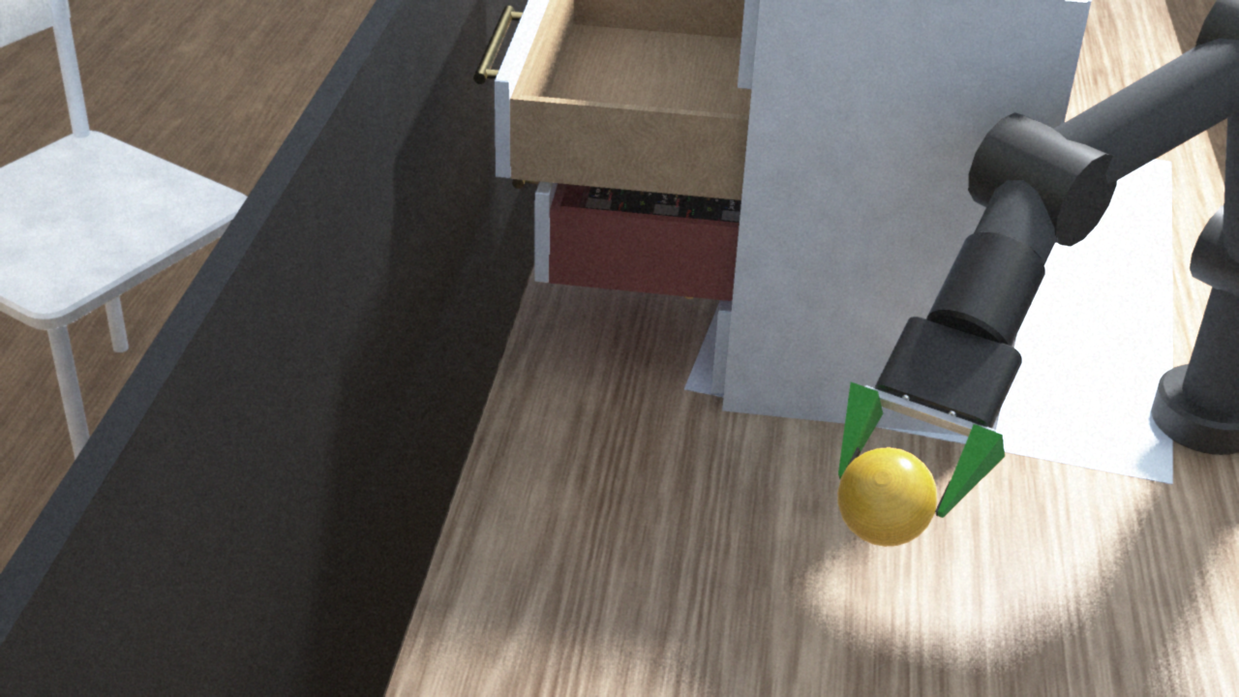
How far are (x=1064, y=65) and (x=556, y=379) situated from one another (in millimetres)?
527

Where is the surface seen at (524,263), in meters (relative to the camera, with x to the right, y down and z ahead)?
(-0.119, -0.105, 1.995)

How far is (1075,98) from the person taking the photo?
6.407 feet

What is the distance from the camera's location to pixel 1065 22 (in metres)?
1.180

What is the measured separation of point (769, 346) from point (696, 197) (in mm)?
185

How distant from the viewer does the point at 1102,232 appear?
5.572 feet

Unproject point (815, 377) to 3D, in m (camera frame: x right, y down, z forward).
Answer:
(0.170, 0.025, 1.395)

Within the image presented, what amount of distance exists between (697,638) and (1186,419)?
497 millimetres

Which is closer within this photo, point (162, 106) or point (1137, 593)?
point (1137, 593)

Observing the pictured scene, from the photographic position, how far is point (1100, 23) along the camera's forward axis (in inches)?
83.95

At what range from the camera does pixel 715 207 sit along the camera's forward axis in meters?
1.478

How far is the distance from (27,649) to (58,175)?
6.886ft

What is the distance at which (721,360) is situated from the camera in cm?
141.2

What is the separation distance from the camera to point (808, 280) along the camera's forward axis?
1.338m

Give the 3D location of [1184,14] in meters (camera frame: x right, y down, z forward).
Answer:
(1.582, -0.937, 4.494)

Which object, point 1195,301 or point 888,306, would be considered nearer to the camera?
point 888,306

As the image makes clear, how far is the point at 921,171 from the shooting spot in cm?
126.6

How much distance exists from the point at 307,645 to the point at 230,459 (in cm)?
26.8

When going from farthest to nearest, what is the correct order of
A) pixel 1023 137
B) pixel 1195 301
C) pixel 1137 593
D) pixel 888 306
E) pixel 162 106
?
pixel 162 106
pixel 1195 301
pixel 888 306
pixel 1137 593
pixel 1023 137

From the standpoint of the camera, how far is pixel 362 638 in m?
1.368

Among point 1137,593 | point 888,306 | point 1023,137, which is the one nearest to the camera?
point 1023,137

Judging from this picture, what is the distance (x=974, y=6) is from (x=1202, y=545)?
1.581 ft
